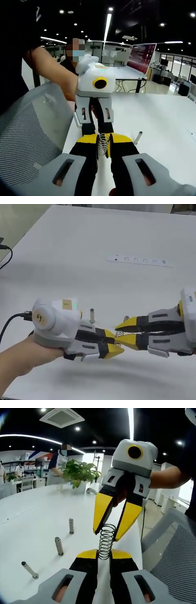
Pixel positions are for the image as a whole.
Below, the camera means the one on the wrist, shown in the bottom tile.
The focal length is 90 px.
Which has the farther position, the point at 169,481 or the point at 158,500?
the point at 158,500

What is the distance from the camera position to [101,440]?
3511 millimetres

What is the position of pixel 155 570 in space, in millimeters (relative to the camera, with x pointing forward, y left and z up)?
(147, -154, -180)

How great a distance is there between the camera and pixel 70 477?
2.404ft

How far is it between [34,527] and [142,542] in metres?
0.423

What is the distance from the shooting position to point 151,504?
14.328ft

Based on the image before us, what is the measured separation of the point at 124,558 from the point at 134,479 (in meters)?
0.131

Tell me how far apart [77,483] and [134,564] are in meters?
0.758

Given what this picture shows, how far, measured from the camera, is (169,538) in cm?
19.1

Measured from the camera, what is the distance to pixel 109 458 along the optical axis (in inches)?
189.27

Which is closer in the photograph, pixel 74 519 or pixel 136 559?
pixel 136 559

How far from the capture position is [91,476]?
2.656 feet

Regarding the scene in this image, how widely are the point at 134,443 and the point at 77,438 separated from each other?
4835 millimetres

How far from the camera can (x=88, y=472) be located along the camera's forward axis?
2.497ft

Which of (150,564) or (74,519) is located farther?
(74,519)

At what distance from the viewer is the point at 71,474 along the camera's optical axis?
0.723 m

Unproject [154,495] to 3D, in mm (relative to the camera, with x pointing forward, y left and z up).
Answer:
(4684, -3614, 709)

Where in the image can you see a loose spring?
(107, 537)
